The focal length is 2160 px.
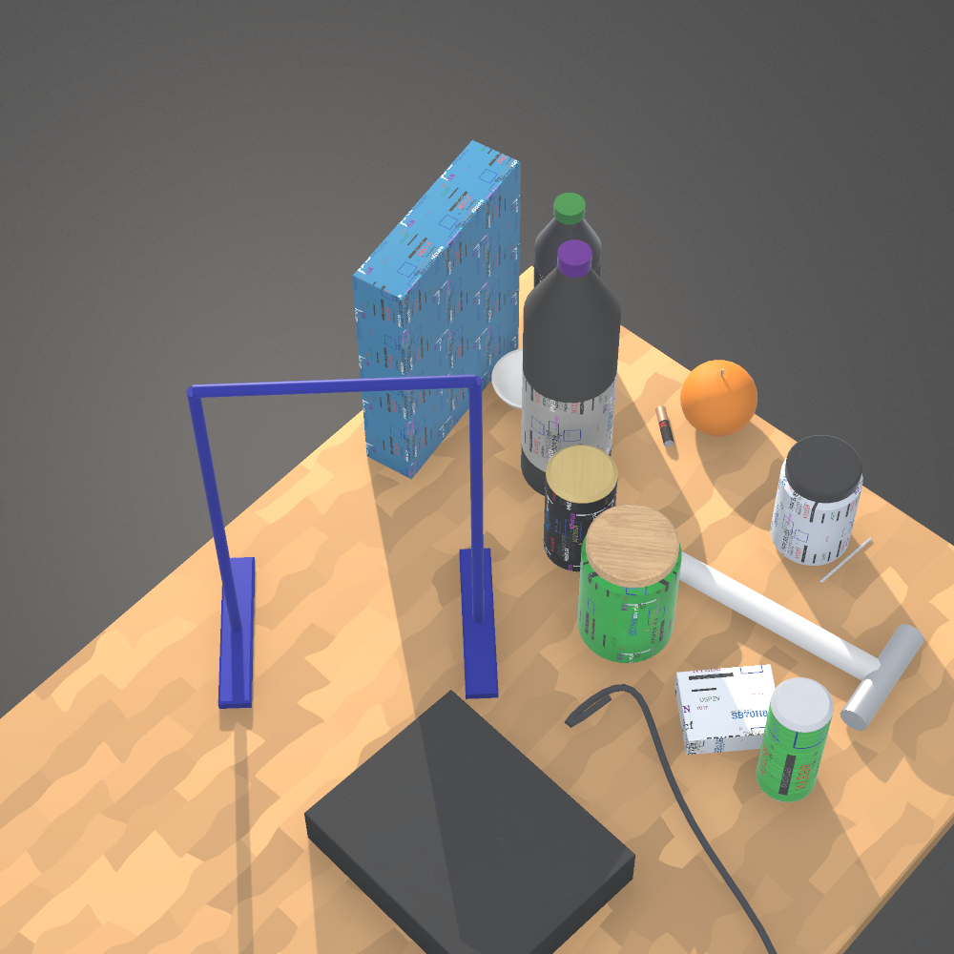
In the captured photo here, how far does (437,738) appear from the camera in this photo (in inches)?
74.47

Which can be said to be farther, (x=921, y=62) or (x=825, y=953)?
(x=921, y=62)

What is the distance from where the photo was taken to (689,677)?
76.79 inches

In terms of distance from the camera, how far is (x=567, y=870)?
5.960ft

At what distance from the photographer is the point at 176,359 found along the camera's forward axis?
3300 millimetres

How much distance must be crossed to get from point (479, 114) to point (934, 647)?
182.6cm

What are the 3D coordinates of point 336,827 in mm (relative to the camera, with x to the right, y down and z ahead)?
(-120, 299, 1842)

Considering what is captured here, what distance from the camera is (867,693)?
194.1 cm

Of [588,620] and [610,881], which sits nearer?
[610,881]

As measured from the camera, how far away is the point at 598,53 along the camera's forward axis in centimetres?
368.9

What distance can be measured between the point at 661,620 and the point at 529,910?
302 millimetres

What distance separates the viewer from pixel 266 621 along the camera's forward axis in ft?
6.632

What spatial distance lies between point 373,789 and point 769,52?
2.160 metres

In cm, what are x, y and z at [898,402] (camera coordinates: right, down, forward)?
(63.3, -11.3, 324.1)

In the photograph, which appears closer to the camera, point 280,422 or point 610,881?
point 610,881

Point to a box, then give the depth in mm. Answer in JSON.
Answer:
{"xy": [468, 839], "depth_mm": 1834}

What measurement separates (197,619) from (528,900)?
437 mm

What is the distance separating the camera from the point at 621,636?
1.949 meters

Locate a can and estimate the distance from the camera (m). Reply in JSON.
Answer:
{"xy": [575, 500], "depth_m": 1.954}
